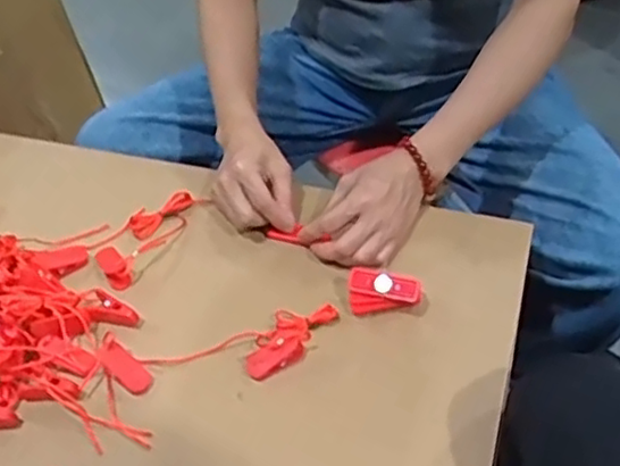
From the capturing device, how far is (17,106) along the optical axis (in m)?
1.080

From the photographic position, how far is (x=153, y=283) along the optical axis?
0.672 m

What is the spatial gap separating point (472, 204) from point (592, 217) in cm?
17.2

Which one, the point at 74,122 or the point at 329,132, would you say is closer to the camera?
the point at 329,132

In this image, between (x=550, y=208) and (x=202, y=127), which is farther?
(x=202, y=127)

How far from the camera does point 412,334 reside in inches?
24.55

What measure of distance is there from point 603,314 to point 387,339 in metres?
0.240

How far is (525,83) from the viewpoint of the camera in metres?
0.797

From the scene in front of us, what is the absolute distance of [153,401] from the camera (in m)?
0.597

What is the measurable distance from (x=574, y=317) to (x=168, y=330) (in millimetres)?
401

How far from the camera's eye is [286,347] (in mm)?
595

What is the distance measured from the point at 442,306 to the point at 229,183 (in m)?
0.220

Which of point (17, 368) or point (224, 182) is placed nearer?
point (17, 368)

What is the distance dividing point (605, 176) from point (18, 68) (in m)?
0.812

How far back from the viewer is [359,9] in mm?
829

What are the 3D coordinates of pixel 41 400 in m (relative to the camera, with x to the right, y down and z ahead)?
(-0.217, 0.135, 0.604)

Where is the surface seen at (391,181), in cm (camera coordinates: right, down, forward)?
(7.1, -4.6, 64.9)

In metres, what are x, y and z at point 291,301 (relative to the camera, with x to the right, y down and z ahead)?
(-0.017, 0.061, 0.657)

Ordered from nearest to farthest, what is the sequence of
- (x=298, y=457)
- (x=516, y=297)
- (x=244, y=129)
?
(x=298, y=457), (x=516, y=297), (x=244, y=129)

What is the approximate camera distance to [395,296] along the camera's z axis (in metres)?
0.616

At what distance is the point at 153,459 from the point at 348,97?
500 millimetres

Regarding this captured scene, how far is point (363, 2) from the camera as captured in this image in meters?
0.820

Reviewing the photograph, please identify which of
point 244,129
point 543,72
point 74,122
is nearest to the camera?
point 244,129
